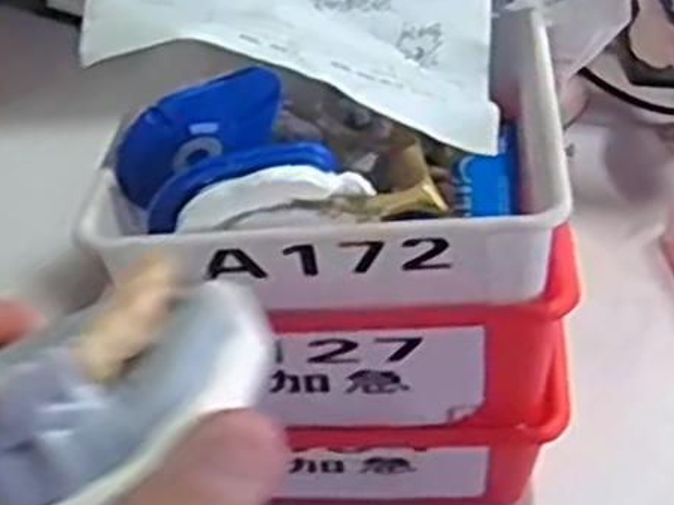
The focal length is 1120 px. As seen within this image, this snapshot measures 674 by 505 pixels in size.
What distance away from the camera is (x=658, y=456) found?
0.47m

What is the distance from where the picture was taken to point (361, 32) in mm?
439

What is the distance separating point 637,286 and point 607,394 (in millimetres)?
72

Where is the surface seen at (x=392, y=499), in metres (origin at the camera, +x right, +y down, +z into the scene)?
(0.023, 0.094, 0.433)

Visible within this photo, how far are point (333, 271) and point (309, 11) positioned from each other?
12.8cm

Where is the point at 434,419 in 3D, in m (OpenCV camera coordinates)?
(0.035, 0.059, 0.400)

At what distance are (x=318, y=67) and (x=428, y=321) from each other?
0.09 m

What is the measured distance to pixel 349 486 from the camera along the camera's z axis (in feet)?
1.40

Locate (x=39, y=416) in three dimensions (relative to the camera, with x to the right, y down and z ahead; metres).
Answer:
(-0.053, 0.030, 0.219)

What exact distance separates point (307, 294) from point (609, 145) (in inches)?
11.83

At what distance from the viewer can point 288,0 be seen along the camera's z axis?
0.44 metres

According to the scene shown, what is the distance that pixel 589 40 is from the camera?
481 millimetres

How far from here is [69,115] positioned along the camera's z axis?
59.4 centimetres

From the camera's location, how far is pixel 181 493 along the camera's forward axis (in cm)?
21.6

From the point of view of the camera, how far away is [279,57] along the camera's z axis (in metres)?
0.38

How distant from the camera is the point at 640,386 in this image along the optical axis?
495mm
